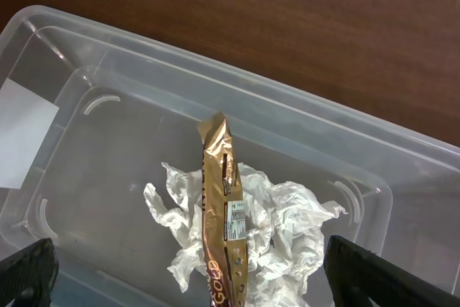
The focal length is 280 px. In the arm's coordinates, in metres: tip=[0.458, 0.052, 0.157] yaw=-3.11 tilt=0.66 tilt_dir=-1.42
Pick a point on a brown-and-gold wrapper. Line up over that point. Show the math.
Brown-and-gold wrapper: at (223, 213)
Where the gripper would land: (204, 229)
Offset right in the image ≈ 0.013 m
Offset up in the image ≈ 0.013 m
Image right, in the arm's axes = (cos(yaw), sin(yaw)) = (cos(-3.11), sin(-3.11)) = (-1.000, -0.032)
Image up, in the arm's axes = (-sin(yaw), cos(yaw)) = (0.032, -1.000)
Move = offset right × image right + offset up × image up = 0.013 × (-1.000, -0.032) + 0.013 × (0.032, -1.000) = (-0.013, -0.013) m
Target = tip + move = (0.458, 0.052) + (-0.013, -0.013) = (0.445, 0.039) m
Distance to move = √((-0.013)² + (-0.013)²) = 0.018 m
Lined up to begin with (within 0.02 m)? 0.018 < 0.02, so yes
